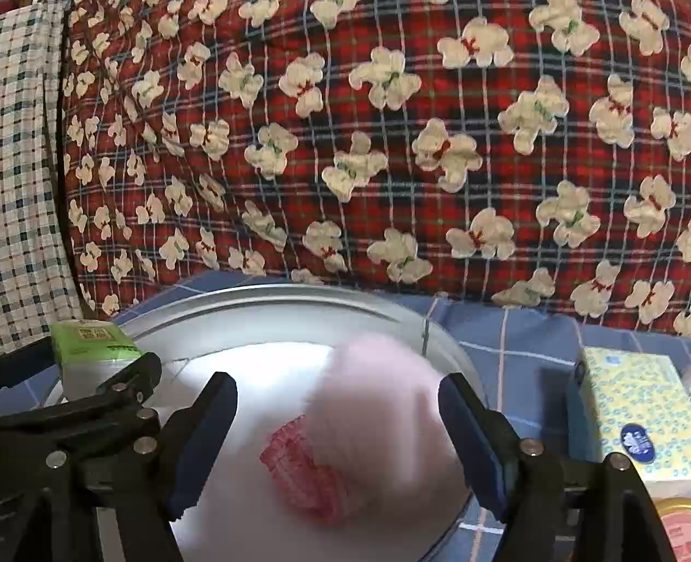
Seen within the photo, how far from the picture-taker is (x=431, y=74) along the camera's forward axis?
0.284m

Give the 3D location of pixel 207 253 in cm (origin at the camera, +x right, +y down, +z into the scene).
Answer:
(-23.9, -4.8, 54.7)

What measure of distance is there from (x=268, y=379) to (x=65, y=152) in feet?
2.623

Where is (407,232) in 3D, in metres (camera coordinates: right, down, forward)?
(0.069, -0.054, 0.371)

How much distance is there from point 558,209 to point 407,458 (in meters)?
0.302

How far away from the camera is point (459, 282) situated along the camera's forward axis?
37.7cm

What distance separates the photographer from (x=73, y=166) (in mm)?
575

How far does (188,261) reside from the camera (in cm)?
57.6

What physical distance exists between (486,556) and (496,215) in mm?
307

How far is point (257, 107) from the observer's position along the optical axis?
0.368m

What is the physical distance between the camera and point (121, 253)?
62.7cm

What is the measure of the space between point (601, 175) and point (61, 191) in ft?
3.420

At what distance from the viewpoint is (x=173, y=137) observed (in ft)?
1.412

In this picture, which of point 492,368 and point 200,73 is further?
point 200,73

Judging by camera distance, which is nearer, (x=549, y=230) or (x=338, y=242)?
(x=549, y=230)

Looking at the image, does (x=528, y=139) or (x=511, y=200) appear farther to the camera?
(x=511, y=200)

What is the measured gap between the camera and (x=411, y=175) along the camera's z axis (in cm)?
34.1
